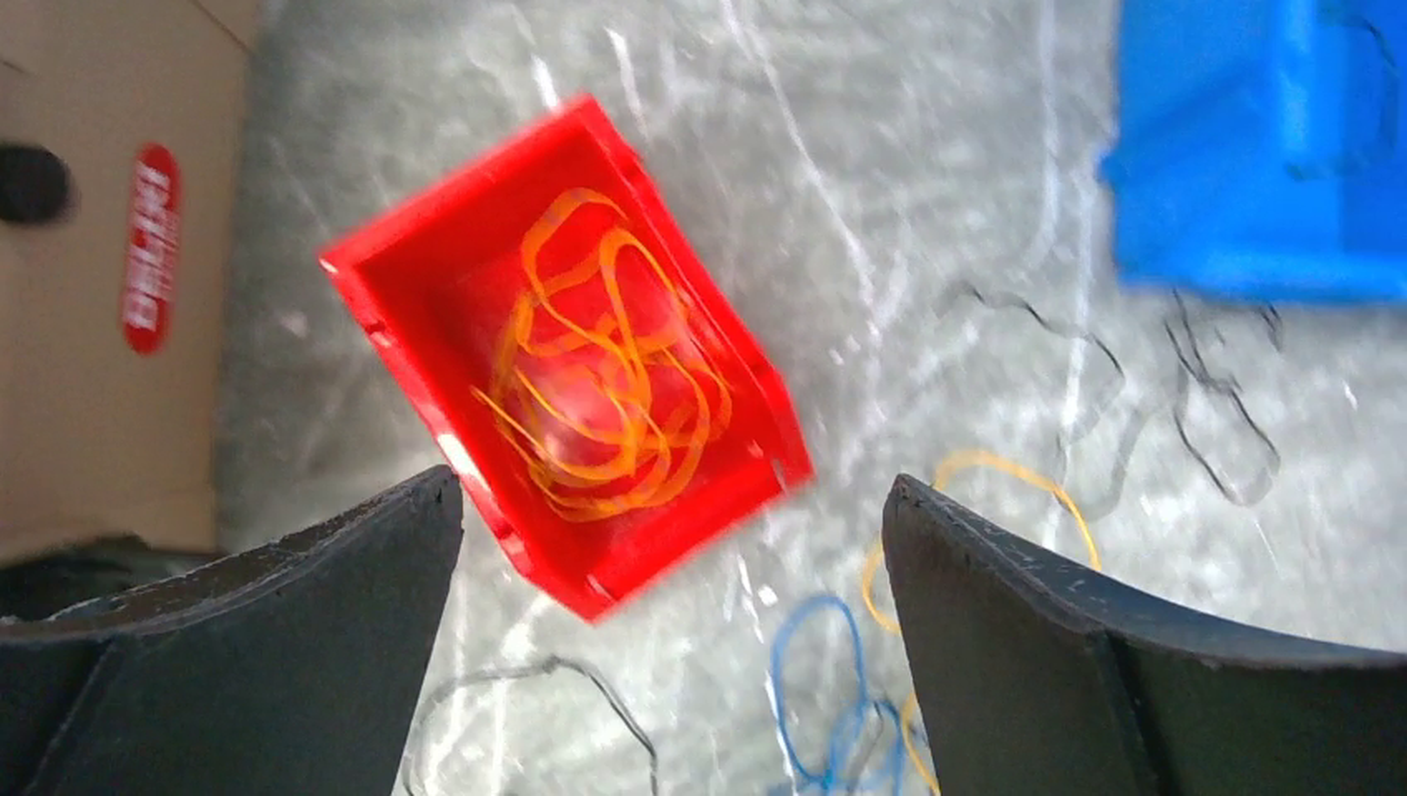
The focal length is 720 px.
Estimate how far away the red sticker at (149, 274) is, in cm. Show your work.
Real size ≈ 7.9 cm
Opposite edges: (142, 354), (162, 146)
Size in the image = √((162 − 142)² + (354 − 146)²) = 209 px
Depth = focal length × real size / size in the image = 720 × 7.9 / 209 = 27.2 cm
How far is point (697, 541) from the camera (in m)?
0.310
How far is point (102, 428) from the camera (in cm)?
24.5
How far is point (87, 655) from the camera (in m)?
0.058
